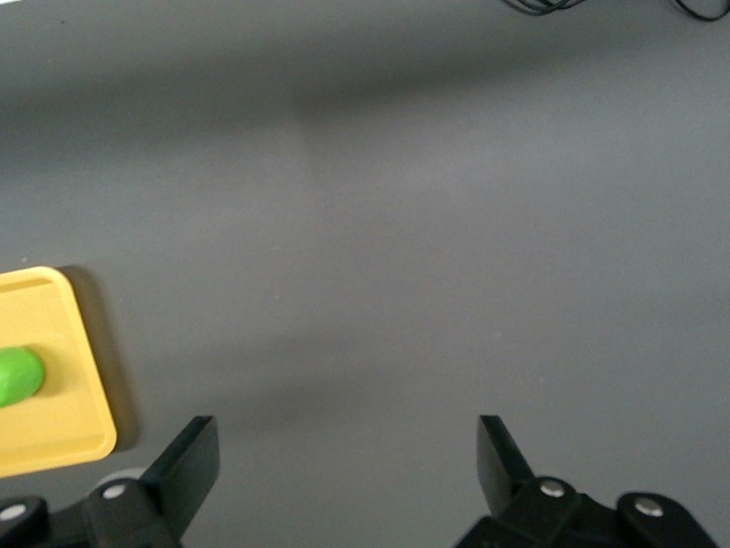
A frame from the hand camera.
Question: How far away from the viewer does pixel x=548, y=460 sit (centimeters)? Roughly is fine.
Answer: Roughly 60 cm from the viewpoint.

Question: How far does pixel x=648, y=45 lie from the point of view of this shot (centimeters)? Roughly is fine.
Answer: Somewhere near 51 cm.

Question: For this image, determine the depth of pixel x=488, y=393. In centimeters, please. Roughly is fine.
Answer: Close to 58 cm.

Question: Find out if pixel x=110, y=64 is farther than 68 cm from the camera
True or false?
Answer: false

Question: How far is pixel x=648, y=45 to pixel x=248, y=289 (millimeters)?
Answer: Approximately 564 mm.

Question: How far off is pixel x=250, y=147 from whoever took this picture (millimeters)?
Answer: The camera is 539 mm from pixel x=250, y=147.

